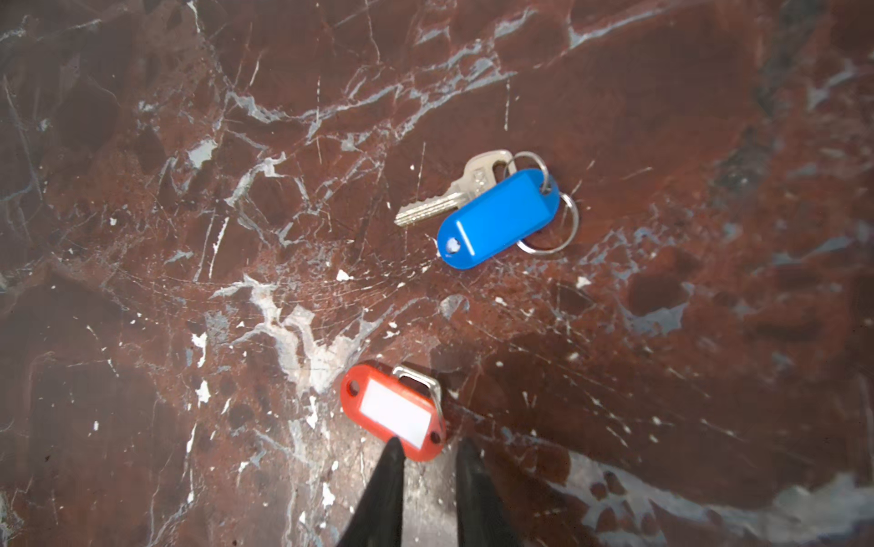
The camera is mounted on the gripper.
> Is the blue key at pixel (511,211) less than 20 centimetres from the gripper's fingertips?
Yes.
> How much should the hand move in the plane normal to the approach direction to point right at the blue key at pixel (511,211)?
Right by 3.3 centimetres; up by 5.6 centimetres.
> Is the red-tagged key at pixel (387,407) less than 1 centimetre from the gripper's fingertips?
No.
